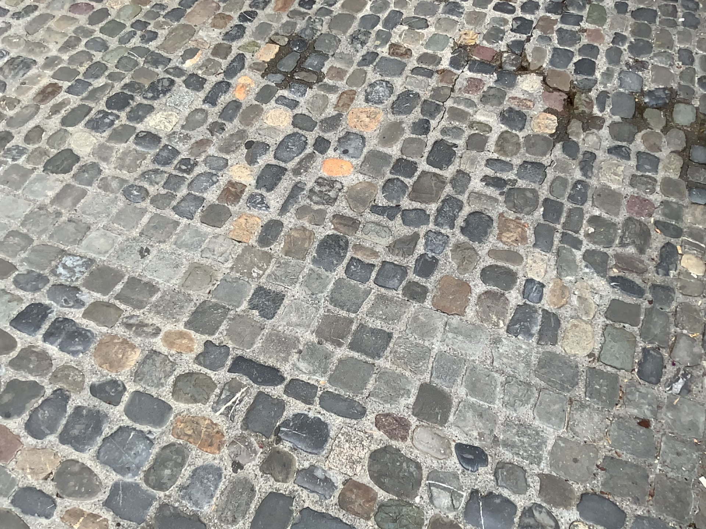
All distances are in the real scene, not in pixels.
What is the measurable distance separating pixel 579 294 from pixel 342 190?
77 cm

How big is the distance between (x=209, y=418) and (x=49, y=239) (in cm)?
78

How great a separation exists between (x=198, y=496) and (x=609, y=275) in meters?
1.25

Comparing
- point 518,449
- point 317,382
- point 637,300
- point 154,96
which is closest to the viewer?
point 518,449

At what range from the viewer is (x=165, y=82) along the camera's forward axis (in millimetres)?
2145

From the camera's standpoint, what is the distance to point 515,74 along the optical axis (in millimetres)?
2182

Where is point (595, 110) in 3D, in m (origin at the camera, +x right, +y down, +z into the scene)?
(0.88, -0.55, 2.07)

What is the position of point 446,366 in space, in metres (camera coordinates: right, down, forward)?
(0.26, 0.26, 1.52)

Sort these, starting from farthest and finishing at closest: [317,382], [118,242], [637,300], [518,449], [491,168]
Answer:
1. [491,168]
2. [118,242]
3. [637,300]
4. [317,382]
5. [518,449]

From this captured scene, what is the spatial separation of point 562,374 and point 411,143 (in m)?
0.90

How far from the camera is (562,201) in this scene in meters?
1.83

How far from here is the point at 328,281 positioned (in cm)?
167

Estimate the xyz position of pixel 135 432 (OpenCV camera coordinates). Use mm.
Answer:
(-507, 401, 1402)

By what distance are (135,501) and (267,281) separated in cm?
65

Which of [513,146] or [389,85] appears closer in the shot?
[513,146]

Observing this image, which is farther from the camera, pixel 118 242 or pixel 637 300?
pixel 118 242

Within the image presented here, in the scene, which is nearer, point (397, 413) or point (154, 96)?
point (397, 413)

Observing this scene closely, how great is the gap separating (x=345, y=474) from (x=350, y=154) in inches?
40.6

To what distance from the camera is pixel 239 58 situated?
2.22 m

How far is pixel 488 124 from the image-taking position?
203 cm

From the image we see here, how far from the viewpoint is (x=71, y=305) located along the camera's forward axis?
5.27 ft

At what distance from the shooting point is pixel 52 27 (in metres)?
2.34

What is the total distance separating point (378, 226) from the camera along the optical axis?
177 centimetres
